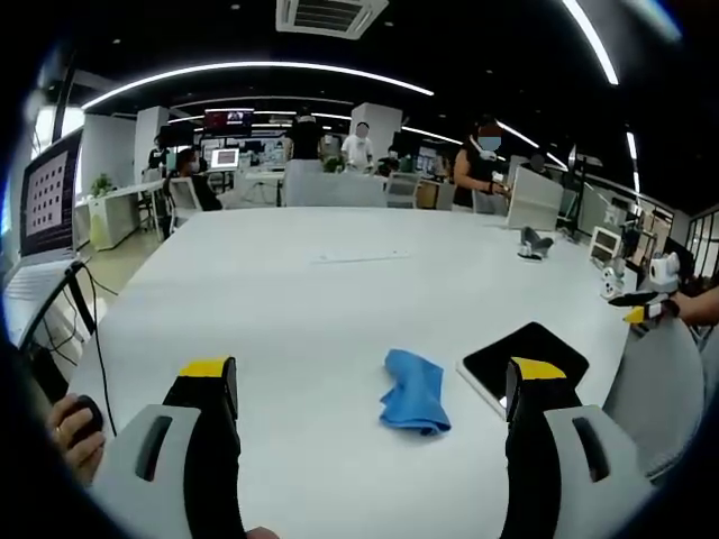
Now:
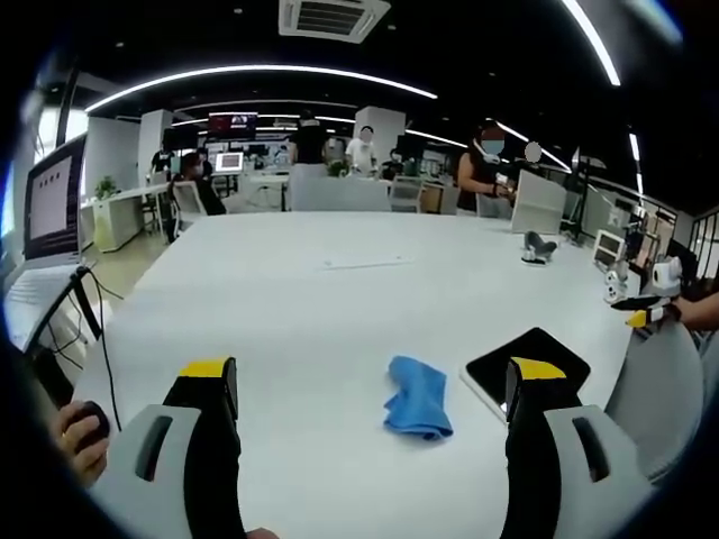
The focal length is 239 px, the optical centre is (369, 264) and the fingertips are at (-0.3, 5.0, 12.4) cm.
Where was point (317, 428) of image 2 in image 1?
[312, 424]
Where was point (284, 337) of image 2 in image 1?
[280, 331]
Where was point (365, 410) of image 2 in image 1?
[362, 406]
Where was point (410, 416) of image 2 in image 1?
[407, 410]
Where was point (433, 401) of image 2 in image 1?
[430, 395]
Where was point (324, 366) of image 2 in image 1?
[319, 360]
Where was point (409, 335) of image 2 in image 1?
[405, 329]
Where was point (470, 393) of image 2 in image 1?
[467, 387]
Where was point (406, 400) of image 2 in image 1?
[403, 394]
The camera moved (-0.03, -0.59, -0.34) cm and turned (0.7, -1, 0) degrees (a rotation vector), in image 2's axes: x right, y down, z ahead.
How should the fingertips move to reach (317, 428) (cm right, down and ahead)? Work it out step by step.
Same point in image 1: (312, 424)
Lens distortion: too large to triangulate
Depth ≈ 20.8 cm
Right of the camera ≈ -5.6 cm
Down from the camera ≈ 17.6 cm
From the fingertips = (right, down, depth) − fingertips = (-5.6, 17.6, 20.8) − (-0.3, 5.0, 12.4) = (-5.3, 12.6, 8.4) cm
Between the fingers? no
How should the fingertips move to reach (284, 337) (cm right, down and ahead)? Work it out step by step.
Same point in image 1: (280, 331)
Lens distortion: small
With the camera's turn undone = (280, 331) rotated by (-0.7, 1, 0) degrees = (284, 334)
Disparity in y = 334 − 337 = -3 px, too small to triangulate
Depth ≈ 33.6 cm
Right of the camera ≈ -12.9 cm
Down from the camera ≈ 11.1 cm
From the fingertips = (right, down, depth) − fingertips = (-12.9, 11.1, 33.6) − (-0.3, 5.0, 12.4) = (-12.6, 6.1, 21.2) cm
Between the fingers? no
